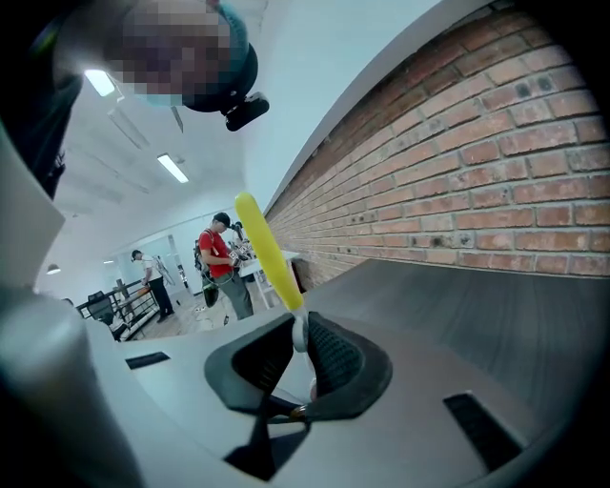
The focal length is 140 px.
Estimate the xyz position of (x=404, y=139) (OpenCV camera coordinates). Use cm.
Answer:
(33.9, -34.9, 37.0)

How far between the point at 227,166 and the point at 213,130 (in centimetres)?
147.6

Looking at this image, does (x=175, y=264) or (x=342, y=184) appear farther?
(x=175, y=264)

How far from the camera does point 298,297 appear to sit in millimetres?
96

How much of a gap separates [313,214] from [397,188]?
2.444ft

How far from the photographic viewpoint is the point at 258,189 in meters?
2.15

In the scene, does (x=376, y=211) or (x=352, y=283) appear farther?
(x=376, y=211)

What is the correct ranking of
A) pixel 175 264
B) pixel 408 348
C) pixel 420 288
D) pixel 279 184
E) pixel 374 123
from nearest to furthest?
pixel 408 348 < pixel 420 288 < pixel 374 123 < pixel 279 184 < pixel 175 264

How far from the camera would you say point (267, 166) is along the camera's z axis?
4.506 feet

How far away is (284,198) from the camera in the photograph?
166.9cm

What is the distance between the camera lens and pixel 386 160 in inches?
18.33

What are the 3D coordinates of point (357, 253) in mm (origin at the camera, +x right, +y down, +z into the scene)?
(303, 66, 801)

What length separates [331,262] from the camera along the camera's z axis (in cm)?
113.3

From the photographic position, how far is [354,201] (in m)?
0.70

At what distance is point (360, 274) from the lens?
1.883 feet

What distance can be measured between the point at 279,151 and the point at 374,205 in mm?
822

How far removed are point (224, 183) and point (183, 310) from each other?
3623mm

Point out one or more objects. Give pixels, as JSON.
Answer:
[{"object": "white table", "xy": [249, 268]}, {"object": "yellow handle", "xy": [266, 250]}]
